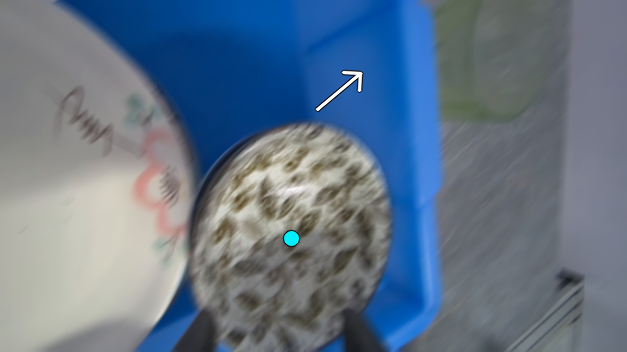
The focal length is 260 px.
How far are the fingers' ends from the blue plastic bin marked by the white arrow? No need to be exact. Approx. 13 cm.
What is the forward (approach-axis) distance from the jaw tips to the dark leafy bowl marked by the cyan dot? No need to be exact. Approx. 9 cm.
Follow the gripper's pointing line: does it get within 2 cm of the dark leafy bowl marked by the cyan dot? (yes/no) No.
